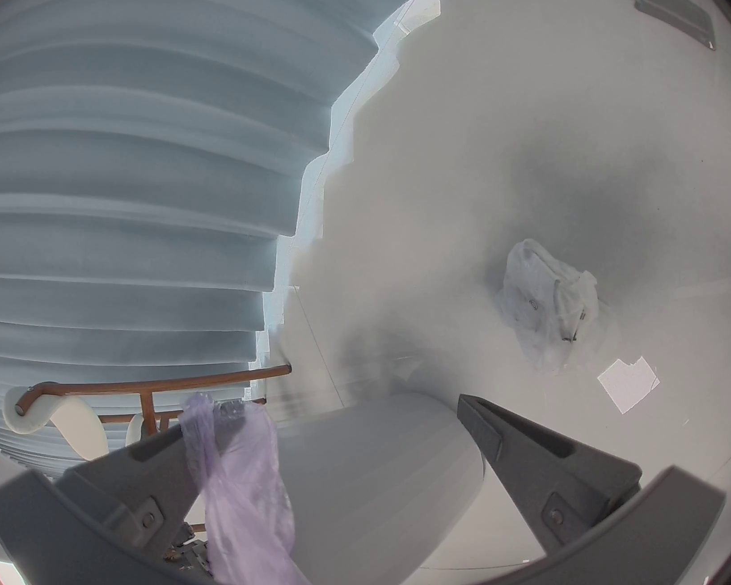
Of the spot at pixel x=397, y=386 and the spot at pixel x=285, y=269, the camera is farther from the spot at pixel x=285, y=269.
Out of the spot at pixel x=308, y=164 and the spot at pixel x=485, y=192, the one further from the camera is the spot at pixel x=308, y=164.
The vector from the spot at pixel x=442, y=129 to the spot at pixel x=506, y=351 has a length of 280 mm.
